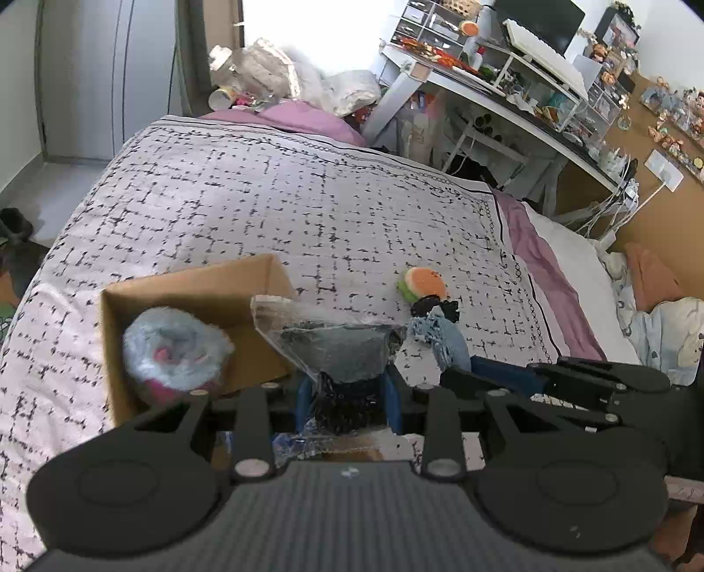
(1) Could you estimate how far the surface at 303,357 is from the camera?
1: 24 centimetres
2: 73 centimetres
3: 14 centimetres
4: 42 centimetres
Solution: 3: 14 centimetres
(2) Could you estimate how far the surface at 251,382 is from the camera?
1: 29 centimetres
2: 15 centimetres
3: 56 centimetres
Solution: 1: 29 centimetres
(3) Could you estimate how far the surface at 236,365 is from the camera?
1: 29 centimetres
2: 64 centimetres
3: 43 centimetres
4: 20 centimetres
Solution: 1: 29 centimetres
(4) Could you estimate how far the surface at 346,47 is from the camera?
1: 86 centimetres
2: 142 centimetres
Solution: 1: 86 centimetres
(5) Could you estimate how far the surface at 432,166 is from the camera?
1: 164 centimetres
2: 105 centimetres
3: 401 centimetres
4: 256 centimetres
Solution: 2: 105 centimetres
